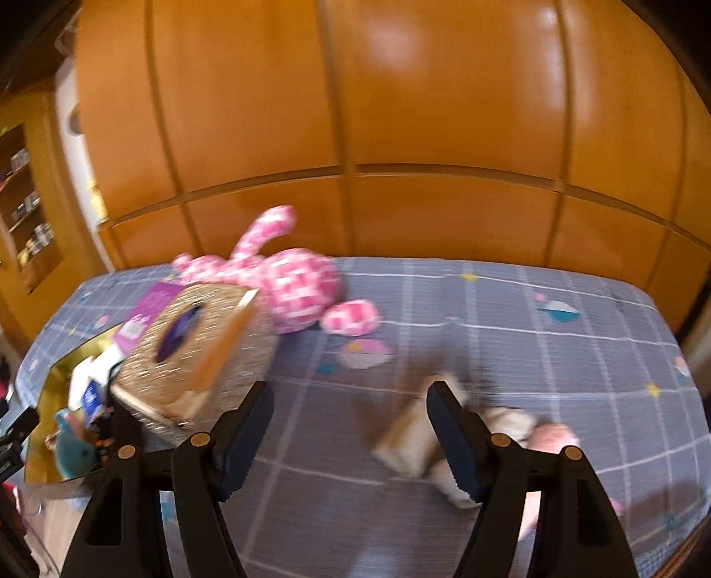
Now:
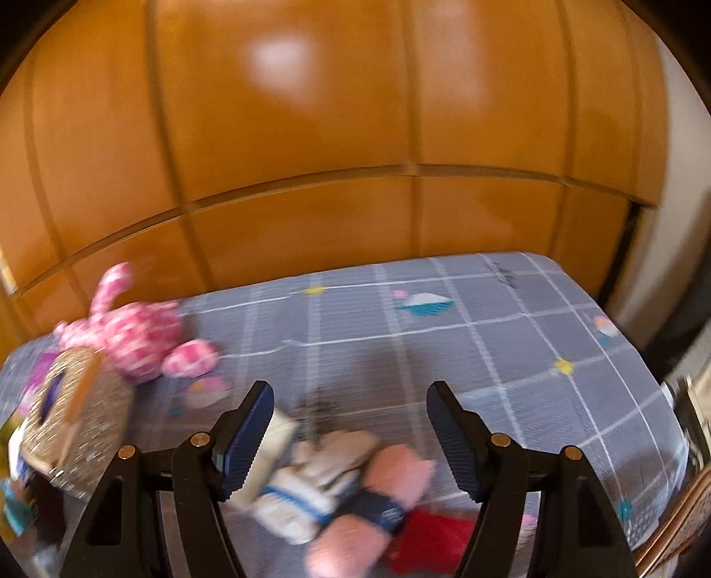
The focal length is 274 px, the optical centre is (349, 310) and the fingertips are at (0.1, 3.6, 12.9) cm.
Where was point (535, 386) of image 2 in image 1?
[634, 400]
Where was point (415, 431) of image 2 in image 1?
[554, 417]
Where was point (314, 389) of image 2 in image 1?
[477, 367]
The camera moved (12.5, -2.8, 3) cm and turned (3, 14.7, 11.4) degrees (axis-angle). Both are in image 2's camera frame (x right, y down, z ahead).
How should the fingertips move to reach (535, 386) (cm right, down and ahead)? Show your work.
Same point in image 1: (634, 400)
Lens distortion: too large to triangulate
Estimated depth ~ 26.1 cm
Right of the camera ~ 22.0 cm
Down from the camera ~ 8.9 cm
Offset = (right, down, depth) - fingertips = (22.0, 8.9, 26.1) - (0.1, 3.6, 12.9) = (21.9, 5.3, 13.2) cm
Between the fingers? no
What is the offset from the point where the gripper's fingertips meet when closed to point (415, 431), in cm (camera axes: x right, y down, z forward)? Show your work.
Same point in image 1: (554, 417)
Lens distortion: too large to triangulate
Estimated depth ~ 24.7 cm
Right of the camera ~ 6.5 cm
Down from the camera ~ 11.9 cm
Offset = (right, down, depth) - fingertips = (6.5, 11.9, 24.7) - (0.1, 3.6, 12.9) = (6.4, 8.3, 11.8) cm
Between the fingers? no
